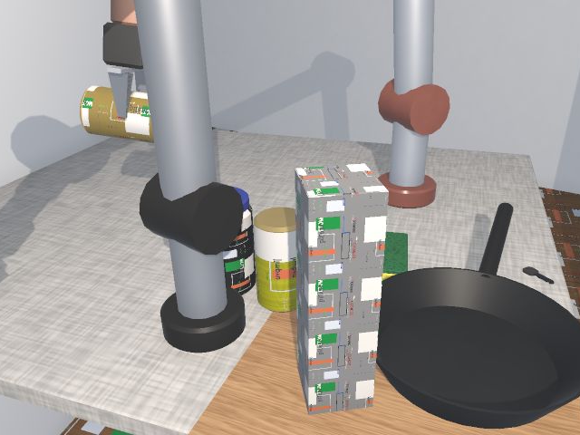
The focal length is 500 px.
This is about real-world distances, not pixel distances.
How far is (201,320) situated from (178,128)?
0.225 metres

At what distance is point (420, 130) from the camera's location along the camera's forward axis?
0.857 metres

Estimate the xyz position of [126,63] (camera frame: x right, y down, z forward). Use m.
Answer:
(-0.206, -0.193, 0.624)

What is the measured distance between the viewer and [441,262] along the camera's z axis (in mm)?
744

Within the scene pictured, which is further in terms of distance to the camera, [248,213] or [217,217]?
[248,213]

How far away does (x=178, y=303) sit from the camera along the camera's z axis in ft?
1.896

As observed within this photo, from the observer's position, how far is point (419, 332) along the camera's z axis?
59.1 cm

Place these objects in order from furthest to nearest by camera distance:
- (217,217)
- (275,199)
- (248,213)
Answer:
(275,199) → (248,213) → (217,217)

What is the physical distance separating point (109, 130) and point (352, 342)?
0.434m

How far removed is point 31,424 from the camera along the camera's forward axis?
121.9 centimetres

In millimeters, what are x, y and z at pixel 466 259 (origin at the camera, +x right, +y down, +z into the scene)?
(265, 64, 750)

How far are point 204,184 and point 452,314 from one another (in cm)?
34.8

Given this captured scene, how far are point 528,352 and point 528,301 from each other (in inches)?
2.57

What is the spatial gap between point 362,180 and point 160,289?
39.0 centimetres

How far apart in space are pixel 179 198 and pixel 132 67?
0.226 m

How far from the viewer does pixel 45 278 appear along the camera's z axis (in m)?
0.722

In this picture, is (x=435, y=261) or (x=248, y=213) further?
(x=435, y=261)

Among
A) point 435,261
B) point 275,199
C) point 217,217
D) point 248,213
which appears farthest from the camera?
point 275,199

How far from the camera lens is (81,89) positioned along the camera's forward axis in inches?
48.73

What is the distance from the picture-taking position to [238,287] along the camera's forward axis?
65.9cm

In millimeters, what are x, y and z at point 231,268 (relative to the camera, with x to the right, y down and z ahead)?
(-76, 66, 642)

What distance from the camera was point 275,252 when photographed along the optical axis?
593 millimetres
